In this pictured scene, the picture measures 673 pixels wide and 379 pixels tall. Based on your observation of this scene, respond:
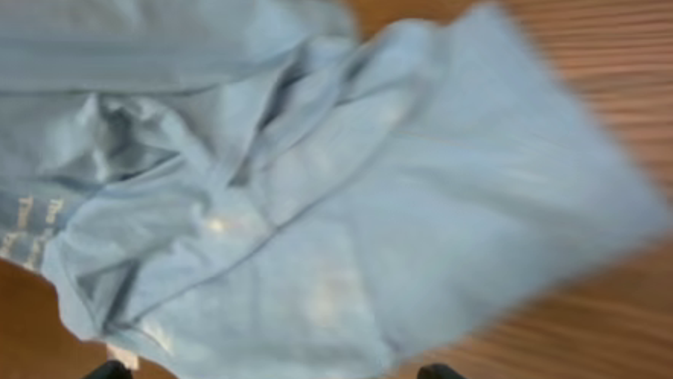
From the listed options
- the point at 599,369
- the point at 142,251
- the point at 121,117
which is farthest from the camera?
the point at 142,251

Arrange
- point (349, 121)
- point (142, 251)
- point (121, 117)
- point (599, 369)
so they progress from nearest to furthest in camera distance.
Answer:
point (599, 369) < point (121, 117) < point (349, 121) < point (142, 251)

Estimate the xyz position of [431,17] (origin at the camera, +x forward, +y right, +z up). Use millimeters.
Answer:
(319, 57, 106)

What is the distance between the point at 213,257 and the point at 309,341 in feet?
0.322

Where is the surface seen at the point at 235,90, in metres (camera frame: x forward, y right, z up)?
(0.341, -0.071, 0.069)

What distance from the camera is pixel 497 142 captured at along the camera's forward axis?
0.300m

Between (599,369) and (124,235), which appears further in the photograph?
(124,235)

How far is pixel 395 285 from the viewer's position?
1.040 feet

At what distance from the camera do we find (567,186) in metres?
0.285

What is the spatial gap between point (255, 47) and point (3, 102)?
0.161 metres

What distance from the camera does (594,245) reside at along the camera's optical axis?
27.9cm

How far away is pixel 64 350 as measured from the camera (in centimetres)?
43.2

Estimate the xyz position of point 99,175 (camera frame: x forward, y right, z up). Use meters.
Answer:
(0.311, -0.157, 0.009)

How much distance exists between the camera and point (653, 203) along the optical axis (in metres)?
0.270

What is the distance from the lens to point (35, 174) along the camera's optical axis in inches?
11.35

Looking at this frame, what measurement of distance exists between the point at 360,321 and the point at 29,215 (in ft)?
0.781

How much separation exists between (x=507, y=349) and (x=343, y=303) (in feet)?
0.332

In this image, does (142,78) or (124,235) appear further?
(124,235)

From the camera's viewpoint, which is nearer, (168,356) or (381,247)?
(381,247)

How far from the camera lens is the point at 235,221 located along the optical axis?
366 millimetres

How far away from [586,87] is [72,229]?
33.8 cm

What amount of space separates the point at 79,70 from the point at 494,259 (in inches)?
10.55

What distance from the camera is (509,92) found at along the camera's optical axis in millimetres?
299
